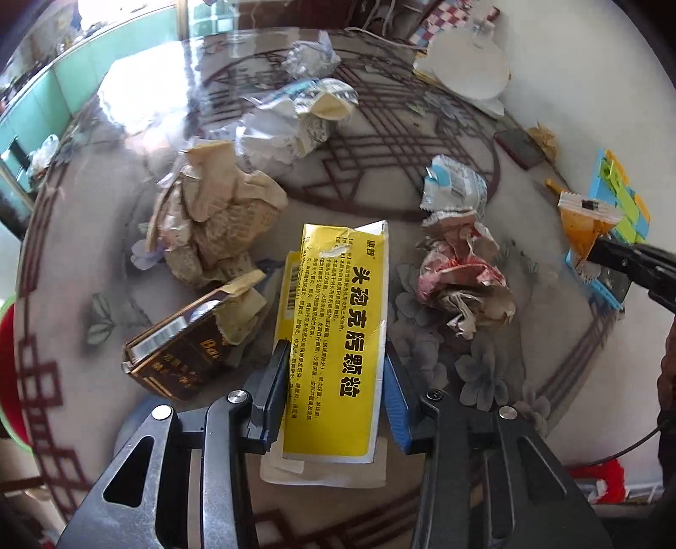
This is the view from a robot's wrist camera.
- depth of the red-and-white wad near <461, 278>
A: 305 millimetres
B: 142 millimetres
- B
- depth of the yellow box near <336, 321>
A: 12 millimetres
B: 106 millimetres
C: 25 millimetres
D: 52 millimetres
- B
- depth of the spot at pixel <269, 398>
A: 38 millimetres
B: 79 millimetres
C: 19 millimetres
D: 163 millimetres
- B
